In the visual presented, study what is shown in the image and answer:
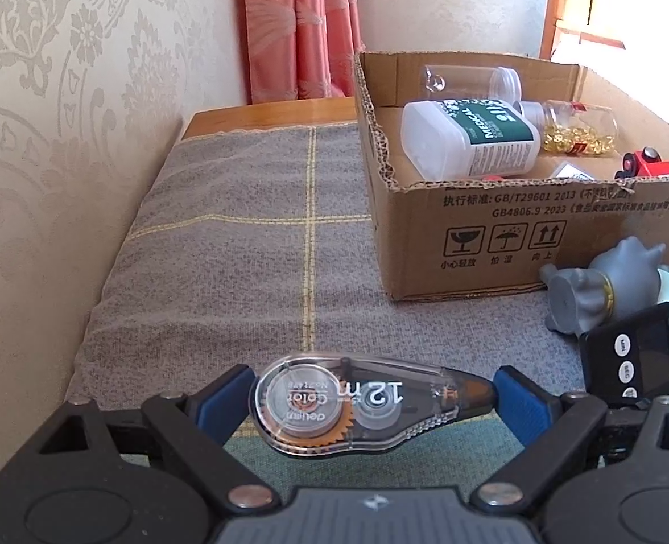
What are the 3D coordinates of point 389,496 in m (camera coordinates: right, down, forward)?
(0.008, 0.033, 0.056)

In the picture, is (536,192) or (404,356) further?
(404,356)

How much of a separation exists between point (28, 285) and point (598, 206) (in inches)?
11.97

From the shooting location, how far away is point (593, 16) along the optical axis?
3.255 ft

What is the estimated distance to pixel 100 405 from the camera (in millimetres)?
193

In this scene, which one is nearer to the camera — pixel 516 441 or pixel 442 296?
pixel 516 441

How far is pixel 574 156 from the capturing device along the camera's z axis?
1.027 feet

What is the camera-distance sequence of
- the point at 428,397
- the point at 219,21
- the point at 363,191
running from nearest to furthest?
the point at 428,397 < the point at 363,191 < the point at 219,21

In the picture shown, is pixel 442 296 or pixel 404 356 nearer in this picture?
pixel 404 356

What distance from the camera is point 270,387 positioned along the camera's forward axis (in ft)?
0.461

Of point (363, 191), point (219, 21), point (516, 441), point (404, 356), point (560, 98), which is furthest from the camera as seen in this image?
point (219, 21)

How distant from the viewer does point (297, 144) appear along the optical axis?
36.3 centimetres

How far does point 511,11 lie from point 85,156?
146.4cm

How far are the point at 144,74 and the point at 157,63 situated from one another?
37 mm

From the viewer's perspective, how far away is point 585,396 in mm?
90

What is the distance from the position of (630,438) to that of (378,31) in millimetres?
1418

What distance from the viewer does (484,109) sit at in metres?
0.273

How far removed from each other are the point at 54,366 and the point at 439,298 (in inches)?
8.85

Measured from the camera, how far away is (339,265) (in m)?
0.259

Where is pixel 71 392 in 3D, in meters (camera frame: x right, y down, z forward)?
(-0.146, 0.066, 0.195)

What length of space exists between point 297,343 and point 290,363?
0.245ft

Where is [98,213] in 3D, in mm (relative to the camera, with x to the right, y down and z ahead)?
(-167, -40, 265)

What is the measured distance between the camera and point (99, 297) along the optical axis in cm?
25.7
